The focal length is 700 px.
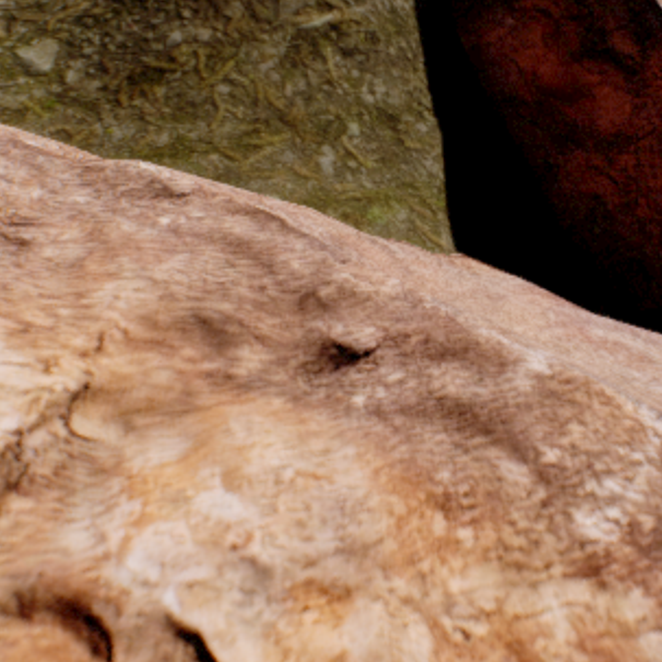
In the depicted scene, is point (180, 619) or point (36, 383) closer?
point (180, 619)

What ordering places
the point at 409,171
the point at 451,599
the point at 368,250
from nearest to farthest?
the point at 451,599, the point at 368,250, the point at 409,171

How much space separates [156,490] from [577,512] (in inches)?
288

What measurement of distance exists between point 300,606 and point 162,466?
3696mm

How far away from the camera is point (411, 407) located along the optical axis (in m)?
14.4

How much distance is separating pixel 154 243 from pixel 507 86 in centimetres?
1566

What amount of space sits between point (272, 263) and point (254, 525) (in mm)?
6497

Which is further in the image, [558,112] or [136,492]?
[558,112]

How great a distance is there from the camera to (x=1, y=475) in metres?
13.6

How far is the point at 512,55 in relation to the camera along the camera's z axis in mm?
25309

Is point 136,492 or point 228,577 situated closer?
point 228,577

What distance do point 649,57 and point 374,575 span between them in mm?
19668

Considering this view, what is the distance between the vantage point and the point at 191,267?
17180 millimetres

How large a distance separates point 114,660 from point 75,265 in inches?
322

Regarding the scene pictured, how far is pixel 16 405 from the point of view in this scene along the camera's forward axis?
46.5 feet

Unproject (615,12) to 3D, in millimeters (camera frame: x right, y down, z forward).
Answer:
(10413, -11707, 22797)

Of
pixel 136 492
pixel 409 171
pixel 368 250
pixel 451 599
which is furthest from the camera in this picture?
pixel 409 171

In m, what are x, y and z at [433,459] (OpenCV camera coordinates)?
(2.00, 2.28, 13.50)

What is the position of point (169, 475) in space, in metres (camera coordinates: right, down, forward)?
(-2.65, 2.36, 13.96)

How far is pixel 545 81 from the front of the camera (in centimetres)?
2474

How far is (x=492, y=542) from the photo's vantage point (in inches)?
483

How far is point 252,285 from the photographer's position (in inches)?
666

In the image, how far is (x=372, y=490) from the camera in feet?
43.8
